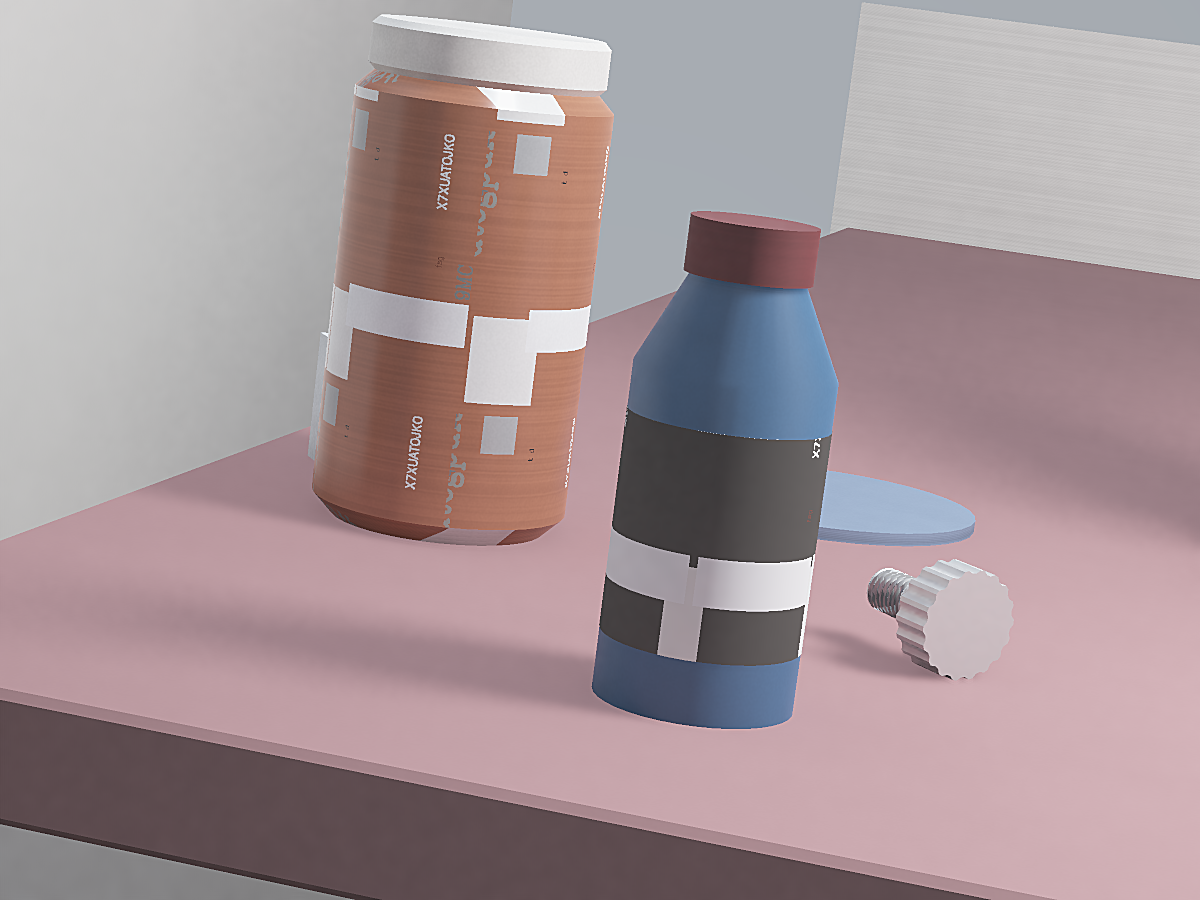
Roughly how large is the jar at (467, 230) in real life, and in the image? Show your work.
True size ≈ 14.4 cm
Edge pixels: (430, 541), (493, 25)
Size in pixels = sqrt((493 - 430)^2 + (541 - 25)^2) = 520 px
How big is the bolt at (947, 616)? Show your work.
True size ≈ 4.1 cm
Edge pixels: (868, 585), (1008, 641)
Size in pixels = sqrt((1008 - 868)^2 + (641 - 585)^2) = 151 px
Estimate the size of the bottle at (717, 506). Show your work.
True size ≈ 11.6 cm
Edge pixels: (687, 725), (757, 216)
Size in pixels = sqrt((757 - 687)^2 + (725 - 216)^2) = 514 px
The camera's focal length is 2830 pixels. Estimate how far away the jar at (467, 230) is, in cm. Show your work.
Depth = focal length * true size / size in pixels = 2830 * 14.4 / 520 = 78.4 cm
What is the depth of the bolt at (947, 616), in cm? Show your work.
Depth = focal length * true size / size in pixels = 2830 * 4.1 / 151 = 76.8 cm
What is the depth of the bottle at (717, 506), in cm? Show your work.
Depth = focal length * true size / size in pixels = 2830 * 11.6 / 514 = 63.9 cm
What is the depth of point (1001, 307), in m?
1.571
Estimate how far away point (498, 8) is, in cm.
197.5
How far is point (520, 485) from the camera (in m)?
0.796
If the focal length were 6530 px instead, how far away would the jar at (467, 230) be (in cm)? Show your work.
Depth = focal length * true size / size in pixels = 6530 * 14.4 / 520 = 180.8 cm
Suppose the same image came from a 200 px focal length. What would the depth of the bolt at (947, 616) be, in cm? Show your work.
Depth = focal length * true size / size in pixels = 200 * 4.1 / 151 = 5.4 cm
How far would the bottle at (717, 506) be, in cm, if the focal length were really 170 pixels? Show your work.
Depth = focal length * true size / size in pixels = 170 * 11.6 / 514 = 3.8 cm
